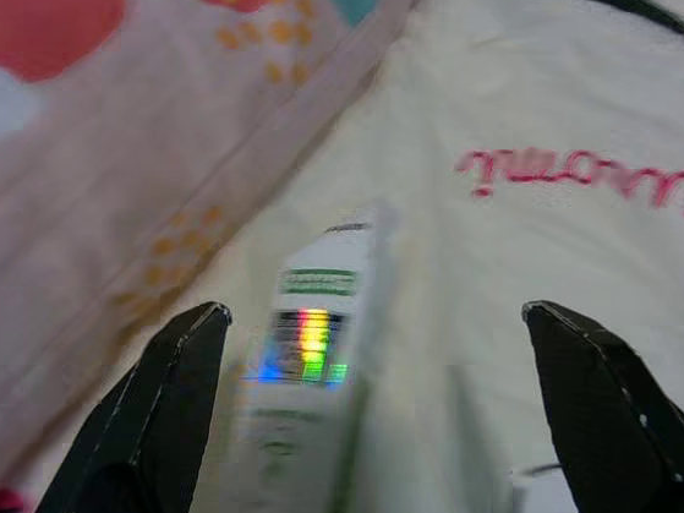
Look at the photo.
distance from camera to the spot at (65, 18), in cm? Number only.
14.5
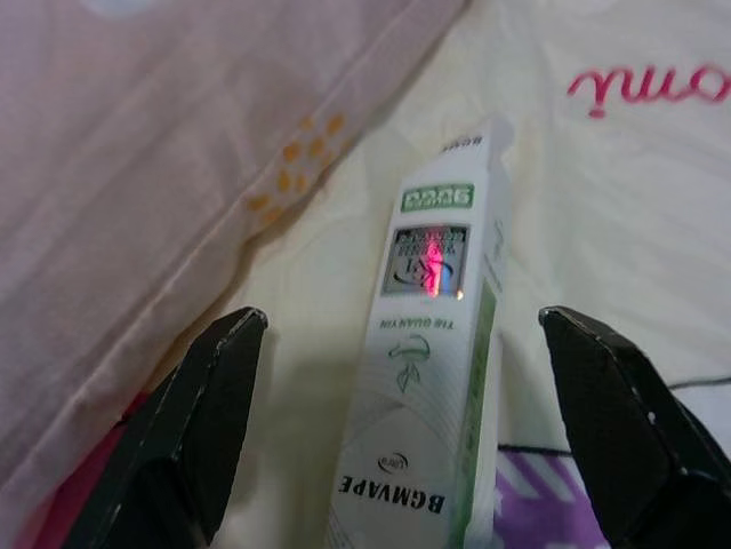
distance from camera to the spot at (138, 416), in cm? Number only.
7.2
